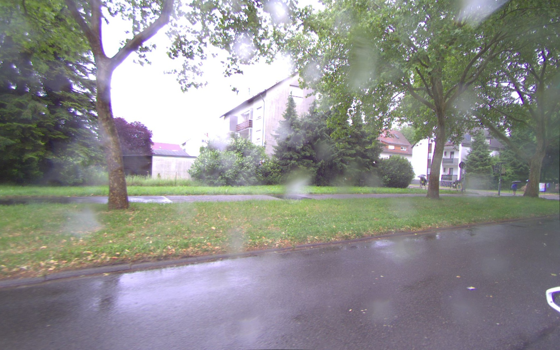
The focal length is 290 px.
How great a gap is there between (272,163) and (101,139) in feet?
72.3

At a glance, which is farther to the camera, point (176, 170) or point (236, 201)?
point (176, 170)

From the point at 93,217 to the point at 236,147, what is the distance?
780 inches

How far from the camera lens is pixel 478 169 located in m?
45.3

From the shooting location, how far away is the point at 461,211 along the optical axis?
11.1 meters

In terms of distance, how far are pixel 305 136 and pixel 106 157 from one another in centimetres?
2434

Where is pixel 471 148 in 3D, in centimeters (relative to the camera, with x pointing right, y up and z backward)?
(3010, 444, -4565)

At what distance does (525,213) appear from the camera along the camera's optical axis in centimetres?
1268

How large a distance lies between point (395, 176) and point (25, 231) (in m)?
34.4

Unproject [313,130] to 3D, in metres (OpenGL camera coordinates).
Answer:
(3.25, 4.73, -30.25)

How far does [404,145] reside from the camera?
232 feet

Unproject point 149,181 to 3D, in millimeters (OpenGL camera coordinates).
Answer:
(-10061, -327, -21802)

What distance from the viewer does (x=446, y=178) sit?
50723mm

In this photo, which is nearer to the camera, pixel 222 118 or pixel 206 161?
pixel 206 161

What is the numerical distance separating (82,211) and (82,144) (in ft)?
45.4

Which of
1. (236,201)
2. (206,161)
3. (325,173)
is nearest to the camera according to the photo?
(236,201)

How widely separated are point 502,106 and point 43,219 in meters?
35.5

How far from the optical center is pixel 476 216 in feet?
34.5

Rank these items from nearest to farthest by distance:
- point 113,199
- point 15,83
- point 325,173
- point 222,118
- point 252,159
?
point 113,199, point 15,83, point 252,159, point 325,173, point 222,118

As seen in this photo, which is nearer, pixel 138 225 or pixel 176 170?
pixel 138 225

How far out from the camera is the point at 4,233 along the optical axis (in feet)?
17.4

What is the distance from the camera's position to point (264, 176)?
28.6m

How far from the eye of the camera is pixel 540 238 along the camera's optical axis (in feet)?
25.0
